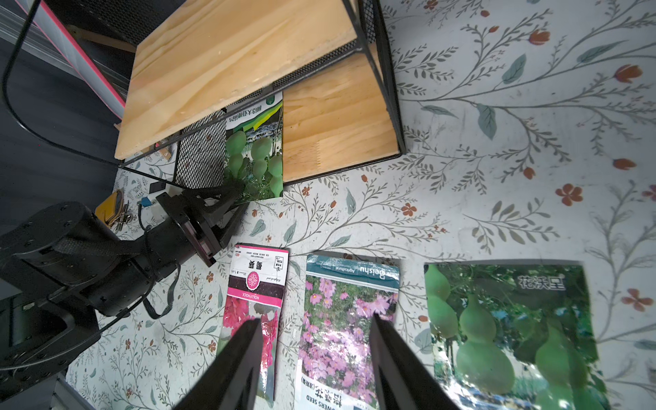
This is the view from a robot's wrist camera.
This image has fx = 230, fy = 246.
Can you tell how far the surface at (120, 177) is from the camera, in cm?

around 63.7 cm

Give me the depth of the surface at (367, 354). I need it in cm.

around 24.4 cm

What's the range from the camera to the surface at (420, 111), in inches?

around 10.7 in

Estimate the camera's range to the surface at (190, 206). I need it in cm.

around 30.1 cm

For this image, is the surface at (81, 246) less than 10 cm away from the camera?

no

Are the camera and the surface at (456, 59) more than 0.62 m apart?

no

